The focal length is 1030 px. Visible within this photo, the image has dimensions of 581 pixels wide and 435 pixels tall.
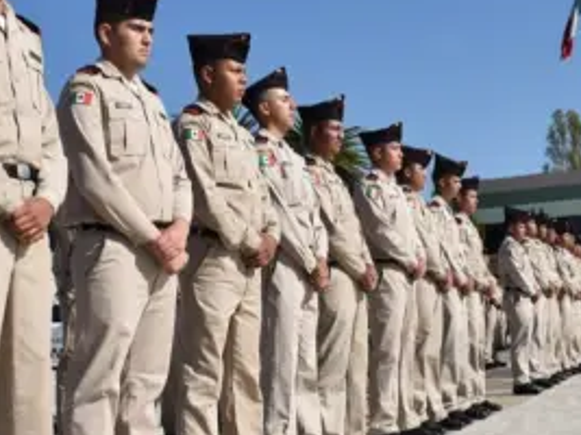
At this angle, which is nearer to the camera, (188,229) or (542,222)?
(188,229)

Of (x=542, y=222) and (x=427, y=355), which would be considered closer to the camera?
(x=427, y=355)

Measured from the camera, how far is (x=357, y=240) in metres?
6.24

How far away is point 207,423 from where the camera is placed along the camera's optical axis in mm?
4581

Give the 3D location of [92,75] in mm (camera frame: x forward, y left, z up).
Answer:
(4240, 820, 590)

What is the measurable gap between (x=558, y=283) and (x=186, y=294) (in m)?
8.22

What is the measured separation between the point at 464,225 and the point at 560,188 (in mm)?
39711

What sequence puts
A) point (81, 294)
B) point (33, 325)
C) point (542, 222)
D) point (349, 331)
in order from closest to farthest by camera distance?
point (33, 325)
point (81, 294)
point (349, 331)
point (542, 222)

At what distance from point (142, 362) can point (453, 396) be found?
4286 mm

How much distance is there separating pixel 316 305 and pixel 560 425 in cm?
232

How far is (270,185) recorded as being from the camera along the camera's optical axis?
18.2ft

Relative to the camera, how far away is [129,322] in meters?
3.95

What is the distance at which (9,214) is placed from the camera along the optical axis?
3189 millimetres

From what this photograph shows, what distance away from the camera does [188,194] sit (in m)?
4.43

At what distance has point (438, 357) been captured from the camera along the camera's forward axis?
7.57 metres

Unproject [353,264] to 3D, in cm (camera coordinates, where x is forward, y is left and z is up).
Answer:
(614, -38, -28)

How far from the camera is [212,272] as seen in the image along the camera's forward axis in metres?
4.76

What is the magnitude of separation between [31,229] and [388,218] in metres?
3.88

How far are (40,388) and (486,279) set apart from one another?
7.04 metres

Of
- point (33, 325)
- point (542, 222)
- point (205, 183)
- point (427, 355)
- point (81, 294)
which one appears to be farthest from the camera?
point (542, 222)

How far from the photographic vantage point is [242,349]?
4.86 metres

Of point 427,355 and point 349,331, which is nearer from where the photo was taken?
point 349,331

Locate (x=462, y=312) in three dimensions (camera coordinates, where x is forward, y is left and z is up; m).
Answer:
(8.29, -1.38, -0.76)
